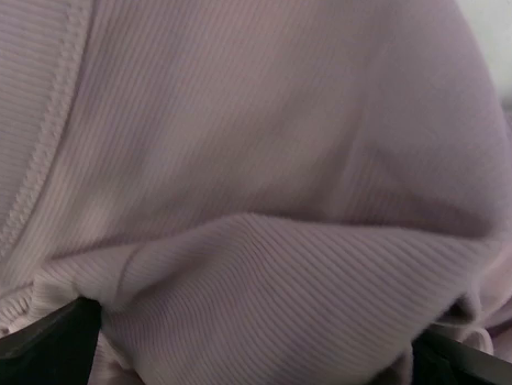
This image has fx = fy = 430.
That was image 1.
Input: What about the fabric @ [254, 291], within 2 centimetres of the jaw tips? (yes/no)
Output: no
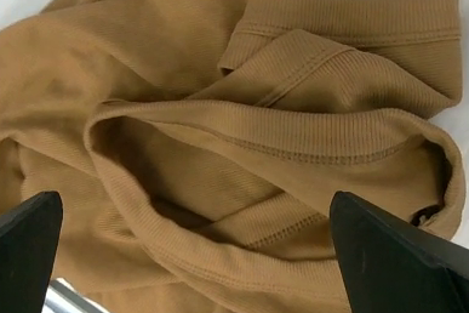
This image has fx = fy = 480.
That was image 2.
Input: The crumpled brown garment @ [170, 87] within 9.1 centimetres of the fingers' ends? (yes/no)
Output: no
